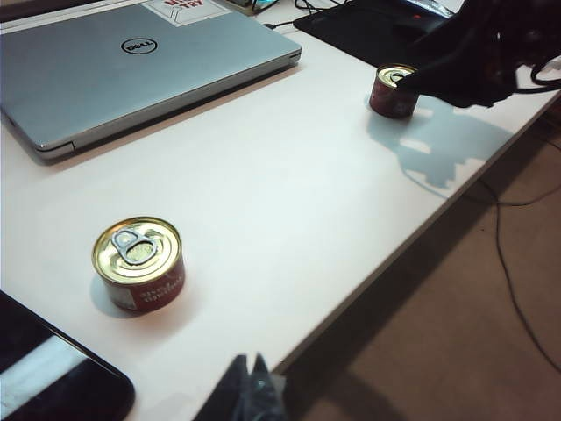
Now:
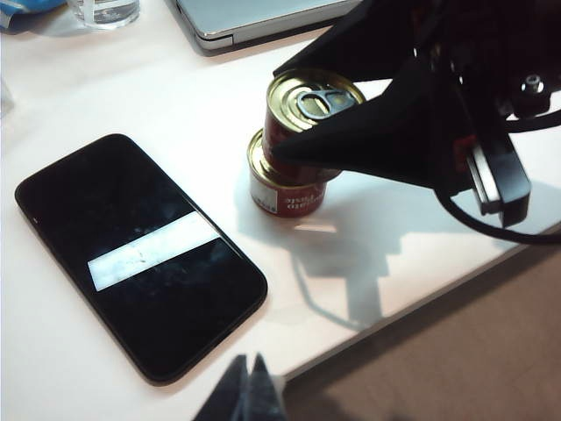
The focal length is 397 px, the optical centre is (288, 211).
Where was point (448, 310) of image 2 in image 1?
[363, 343]
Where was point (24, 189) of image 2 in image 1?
out of view
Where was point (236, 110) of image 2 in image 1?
[84, 213]
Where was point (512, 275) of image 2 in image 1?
[409, 295]
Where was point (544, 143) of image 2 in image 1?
[368, 188]
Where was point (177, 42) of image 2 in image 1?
[15, 157]
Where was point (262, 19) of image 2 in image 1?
[100, 123]
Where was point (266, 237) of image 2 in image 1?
[129, 335]
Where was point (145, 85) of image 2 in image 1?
out of view
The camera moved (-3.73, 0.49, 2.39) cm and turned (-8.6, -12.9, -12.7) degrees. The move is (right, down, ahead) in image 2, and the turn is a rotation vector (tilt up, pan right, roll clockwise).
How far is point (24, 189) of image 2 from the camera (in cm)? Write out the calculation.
Same point in image 1: out of view, so can't triangulate
Depth by eye ≈ 25.0 cm
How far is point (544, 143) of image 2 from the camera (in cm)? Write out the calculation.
Same point in image 1: (368, 188)
Lens distortion: small
With the camera's turn undone = (368, 188) rotated by (8.6, 12.9, 12.7) degrees = (479, 154)
Shift in x = 479 - 544 = -65 px
Pixels from centre = 479 - 288 = 191 px
Depth = (focal length · move right - pixels from centre · move ahead) / shift = (397 · (-3.73) - 191 · 2.39) / (-65) = (-1480.81 - 456.49) / (-65) = -1937.3 / (-65) = 29.8 cm
